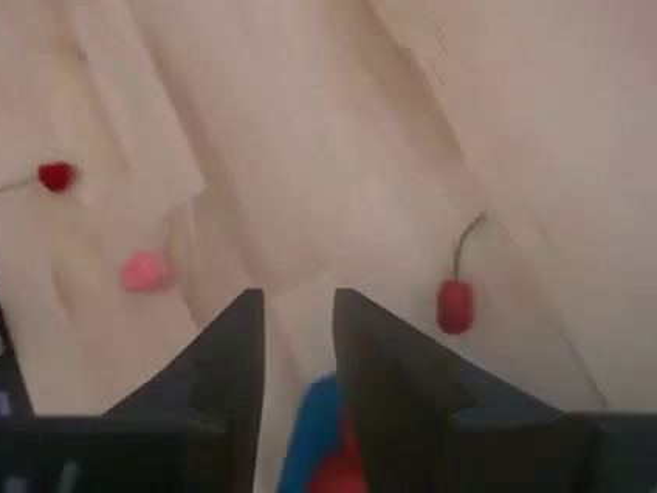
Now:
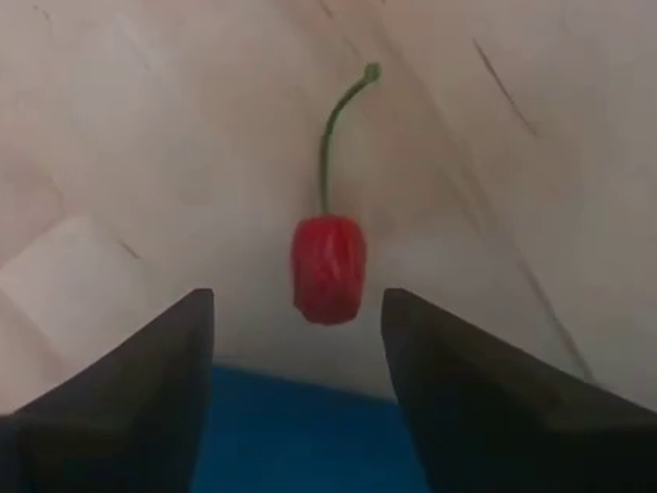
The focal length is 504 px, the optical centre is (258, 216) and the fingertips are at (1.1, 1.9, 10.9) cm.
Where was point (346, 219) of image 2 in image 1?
[466, 284]
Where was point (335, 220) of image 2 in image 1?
[460, 283]
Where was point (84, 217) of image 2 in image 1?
[332, 271]
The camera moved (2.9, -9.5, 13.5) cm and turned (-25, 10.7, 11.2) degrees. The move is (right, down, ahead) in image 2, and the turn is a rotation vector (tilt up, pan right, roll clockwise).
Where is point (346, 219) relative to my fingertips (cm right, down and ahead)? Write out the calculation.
Match in image 1: (466, 284)
Lens distortion: small
Without the rotation = (466, 284) rotated by (25, -10.7, -11.2) degrees = (357, 29)
Shift in y = 29 - 219 = -190 px
Pixels from centre = 29 - 216 = -187 px
Depth = (focal length * move down - pixels from centre * move ahead) / shift = (504 * (-9.5) - (-187) * 13.5) / (-190) = (-4788 - (-2524.5)) / (-190) = -2263.5 / (-190) = 11.9 cm
Right of the camera = (x - centre x) * depth / focal length = (346 - 258) * 11.9 / 504 = 2.1 cm
Down from the camera = (y - centre y) * depth / focal length = (219 - 216) * 11.9 / 504 = 0.1 cm
Offset = (right, down, depth) - fingertips = (2.1, 0.1, 11.9) - (1.1, 1.9, 10.9) = (1.0, -1.8, 1.0) cm
Between the fingers? no
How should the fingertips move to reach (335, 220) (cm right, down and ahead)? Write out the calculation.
Match in image 1: (460, 283)
Lens distortion: small
Without the rotation = (460, 283) rotated by (25, -10.7, -11.2) degrees = (351, 29)
Shift in y = 29 - 220 = -191 px
Pixels from centre = 29 - 216 = -187 px
Depth = (focal length * move down - pixels from centre * move ahead) / shift = (504 * (-9.5) - (-187) * 13.5) / (-191) = (-4788 - (-2524.5)) / (-191) = -2263.5 / (-191) = 11.9 cm
Right of the camera = (x - centre x) * depth / focal length = (335 - 258) * 11.9 / 504 = 1.8 cm
Down from the camera = (y - centre y) * depth / focal length = (220 - 216) * 11.9 / 504 = 0.1 cm
Offset = (right, down, depth) - fingertips = (1.8, 0.1, 11.9) - (1.1, 1.9, 10.9) = (0.7, -1.8, 1.0) cm
Between the fingers? no
